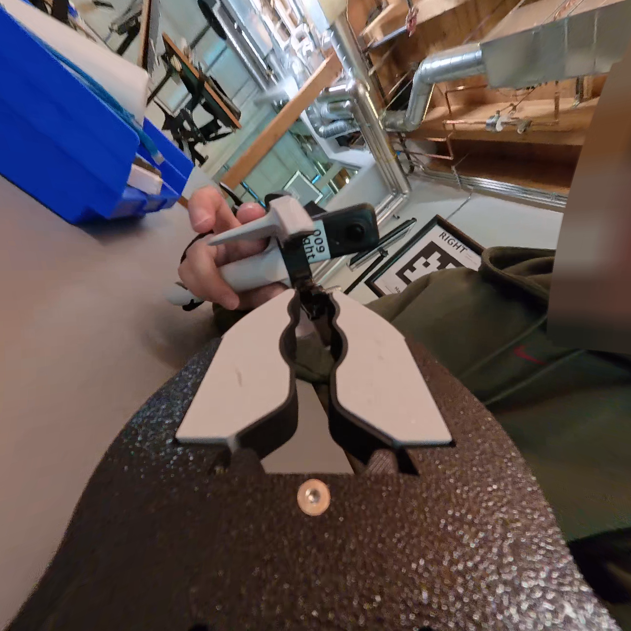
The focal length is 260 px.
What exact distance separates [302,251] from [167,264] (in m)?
0.204

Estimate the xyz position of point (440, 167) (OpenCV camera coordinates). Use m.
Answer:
(1.812, -2.135, 3.827)

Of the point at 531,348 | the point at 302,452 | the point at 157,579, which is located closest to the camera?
the point at 157,579

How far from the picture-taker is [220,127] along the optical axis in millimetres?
2740

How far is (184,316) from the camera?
0.891ft

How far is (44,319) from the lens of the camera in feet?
0.505

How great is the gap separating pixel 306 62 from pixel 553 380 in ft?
17.023

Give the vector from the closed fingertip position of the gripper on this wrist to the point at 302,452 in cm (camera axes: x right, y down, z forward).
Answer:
(-1.2, 14.2, 11.0)

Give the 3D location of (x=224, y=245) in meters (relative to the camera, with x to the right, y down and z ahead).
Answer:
(-0.077, -0.060, 0.224)

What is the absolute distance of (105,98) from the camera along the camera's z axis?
27.2cm

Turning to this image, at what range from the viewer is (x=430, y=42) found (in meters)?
2.978

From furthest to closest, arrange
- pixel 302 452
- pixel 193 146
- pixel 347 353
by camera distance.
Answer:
pixel 193 146 > pixel 302 452 > pixel 347 353

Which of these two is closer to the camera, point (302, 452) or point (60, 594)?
point (60, 594)

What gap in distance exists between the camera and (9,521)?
0.091 meters

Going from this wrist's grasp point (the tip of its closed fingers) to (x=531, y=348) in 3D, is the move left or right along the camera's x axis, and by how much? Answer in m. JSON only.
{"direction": "right", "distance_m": 0.260}

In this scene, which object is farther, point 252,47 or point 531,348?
point 252,47

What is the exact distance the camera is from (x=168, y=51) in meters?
2.131

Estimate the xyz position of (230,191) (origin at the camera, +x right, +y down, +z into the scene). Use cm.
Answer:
(-43.7, -63.8, 135.7)

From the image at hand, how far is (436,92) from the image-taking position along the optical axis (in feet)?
11.311

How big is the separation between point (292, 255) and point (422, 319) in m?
0.260

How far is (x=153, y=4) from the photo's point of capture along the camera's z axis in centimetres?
80.5

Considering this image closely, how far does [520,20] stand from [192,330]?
266.3 cm

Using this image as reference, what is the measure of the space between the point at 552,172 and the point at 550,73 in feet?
5.096

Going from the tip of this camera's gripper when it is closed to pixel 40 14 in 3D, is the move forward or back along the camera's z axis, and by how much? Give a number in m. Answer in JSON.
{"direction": "forward", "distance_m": 0.114}

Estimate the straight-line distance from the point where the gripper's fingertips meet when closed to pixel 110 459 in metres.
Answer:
0.105

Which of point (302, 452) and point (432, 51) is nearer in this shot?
point (302, 452)

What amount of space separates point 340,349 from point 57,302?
190 mm
